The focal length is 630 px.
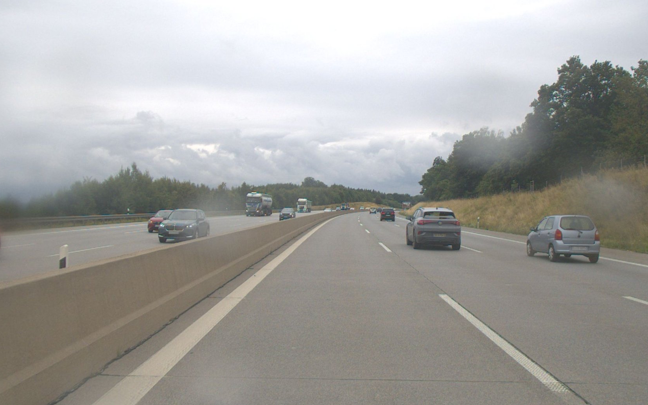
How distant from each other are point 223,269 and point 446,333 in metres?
5.88

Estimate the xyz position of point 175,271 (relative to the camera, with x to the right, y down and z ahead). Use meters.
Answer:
(-2.10, 0.93, 9.03)

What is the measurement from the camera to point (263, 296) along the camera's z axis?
11.0 metres

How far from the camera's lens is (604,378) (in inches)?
228

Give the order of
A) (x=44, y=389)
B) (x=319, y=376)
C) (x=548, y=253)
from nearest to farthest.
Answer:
(x=44, y=389) < (x=319, y=376) < (x=548, y=253)

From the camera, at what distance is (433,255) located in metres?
21.5

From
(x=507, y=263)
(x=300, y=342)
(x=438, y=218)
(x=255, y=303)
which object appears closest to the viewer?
(x=300, y=342)

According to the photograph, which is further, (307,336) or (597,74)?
(597,74)

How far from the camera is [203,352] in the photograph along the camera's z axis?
6691 millimetres

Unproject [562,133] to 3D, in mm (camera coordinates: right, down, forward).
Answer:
(29062, -8018, 76010)

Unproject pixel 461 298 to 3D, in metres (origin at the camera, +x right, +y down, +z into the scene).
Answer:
(2.41, 1.61, 11.01)

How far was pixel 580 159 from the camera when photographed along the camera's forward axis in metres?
76.2

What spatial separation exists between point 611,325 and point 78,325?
6.83m

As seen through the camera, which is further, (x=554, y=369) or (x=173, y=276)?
(x=173, y=276)

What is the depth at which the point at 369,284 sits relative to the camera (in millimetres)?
12786

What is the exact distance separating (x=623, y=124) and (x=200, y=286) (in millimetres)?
67971

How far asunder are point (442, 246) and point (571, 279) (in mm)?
8923

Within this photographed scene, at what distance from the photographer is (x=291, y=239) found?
1147 inches

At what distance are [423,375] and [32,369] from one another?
3248 mm

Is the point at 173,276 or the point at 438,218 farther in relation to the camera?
the point at 438,218

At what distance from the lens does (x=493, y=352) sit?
22.3ft

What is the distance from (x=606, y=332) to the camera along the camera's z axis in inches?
316

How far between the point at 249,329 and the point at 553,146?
7622cm
